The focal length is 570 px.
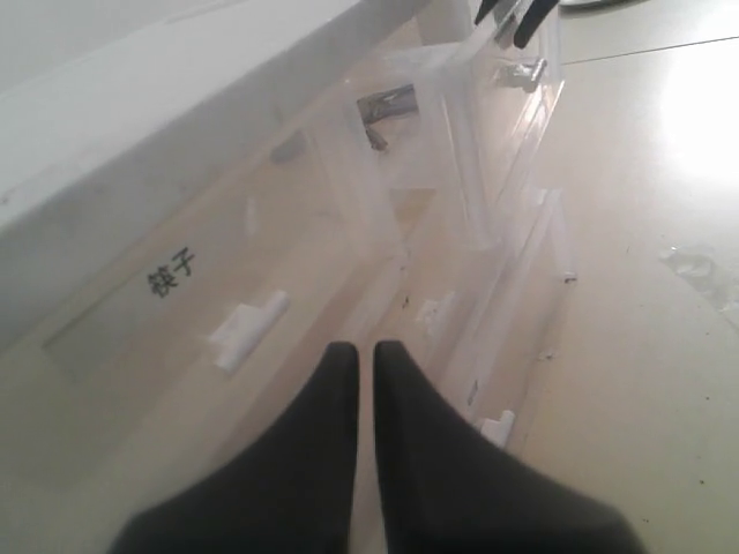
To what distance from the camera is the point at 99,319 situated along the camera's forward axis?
12.2cm

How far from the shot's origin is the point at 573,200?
0.476 meters

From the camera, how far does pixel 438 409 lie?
0.280 feet

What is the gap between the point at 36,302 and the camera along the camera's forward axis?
0.108 metres

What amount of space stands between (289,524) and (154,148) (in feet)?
0.315

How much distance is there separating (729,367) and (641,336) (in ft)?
0.153

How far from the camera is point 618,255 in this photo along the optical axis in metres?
0.399

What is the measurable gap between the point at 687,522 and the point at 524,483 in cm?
23.3

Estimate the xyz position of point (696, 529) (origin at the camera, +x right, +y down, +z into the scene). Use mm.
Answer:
(138, 116, 239)

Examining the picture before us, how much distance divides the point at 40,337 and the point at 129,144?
4.3 cm

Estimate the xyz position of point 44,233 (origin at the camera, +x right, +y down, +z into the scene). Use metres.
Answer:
(-0.061, -0.003, 0.109)

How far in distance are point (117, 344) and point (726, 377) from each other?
294 millimetres

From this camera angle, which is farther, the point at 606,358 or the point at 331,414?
the point at 606,358

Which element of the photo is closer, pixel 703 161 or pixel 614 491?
pixel 614 491

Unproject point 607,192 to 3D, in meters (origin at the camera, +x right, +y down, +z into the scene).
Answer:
(0.196, -0.049, 0.467)

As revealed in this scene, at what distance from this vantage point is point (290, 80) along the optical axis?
16.0 centimetres

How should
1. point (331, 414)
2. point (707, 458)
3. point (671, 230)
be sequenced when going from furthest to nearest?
point (671, 230)
point (707, 458)
point (331, 414)

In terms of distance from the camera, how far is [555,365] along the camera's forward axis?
0.336 meters

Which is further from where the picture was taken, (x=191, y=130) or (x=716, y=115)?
(x=716, y=115)

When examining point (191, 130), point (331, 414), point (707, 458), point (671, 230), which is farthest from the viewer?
point (671, 230)

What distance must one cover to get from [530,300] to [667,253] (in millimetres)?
99

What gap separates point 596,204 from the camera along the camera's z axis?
0.457 m

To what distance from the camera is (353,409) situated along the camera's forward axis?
9.3 cm
